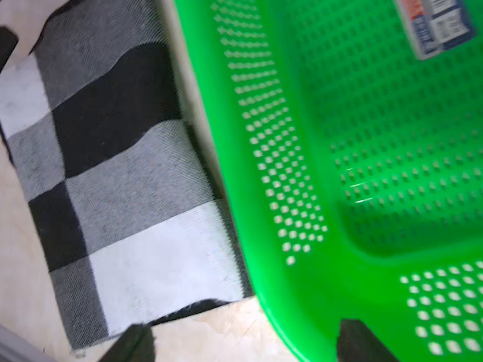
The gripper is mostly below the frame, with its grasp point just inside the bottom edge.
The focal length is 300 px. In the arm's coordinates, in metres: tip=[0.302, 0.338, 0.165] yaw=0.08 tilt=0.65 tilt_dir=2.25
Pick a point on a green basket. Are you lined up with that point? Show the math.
Green basket: pixel (447, 190)
Where the gripper would land if it went straight down: (288, 293)
Offset right in the image ≈ 0.087 m
Offset up in the image ≈ 0.051 m
Image right, in the arm's axes = (cos(yaw), sin(yaw)) = (cos(0.08), sin(0.08)) = (0.997, 0.080)
Image up, in the arm's axes = (-sin(yaw), cos(yaw)) = (-0.080, 0.997)
Move = offset right · image right + offset up · image up = 0.087 · (0.997, 0.080) + 0.051 · (-0.080, 0.997) = (0.083, 0.058) m
Goal = tip + move = (0.302, 0.338) + (0.083, 0.058) = (0.385, 0.396) m
Distance to move = √(0.083² + 0.058²) = 0.101 m
Lined up (within 0.02 m)? 0.101 ≥ 0.02, so no
